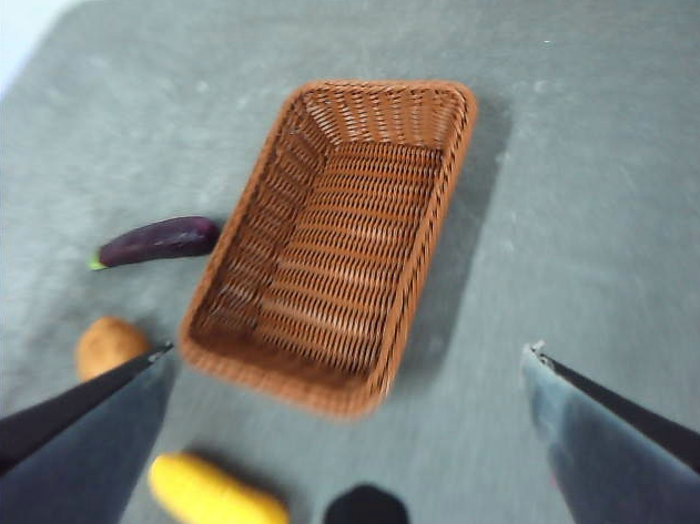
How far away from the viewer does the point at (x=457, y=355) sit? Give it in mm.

The point at (x=457, y=355) is at a depth of 390 mm.

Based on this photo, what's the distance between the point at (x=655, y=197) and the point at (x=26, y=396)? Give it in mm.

Measured point to point, the point at (x=655, y=197) and the point at (x=26, y=396) are 618 mm apart.

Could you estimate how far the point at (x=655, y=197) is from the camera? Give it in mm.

The point at (x=655, y=197) sits 387 mm from the camera.

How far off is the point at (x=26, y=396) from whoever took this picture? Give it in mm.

The camera sees the point at (x=26, y=396) at a depth of 525 mm.

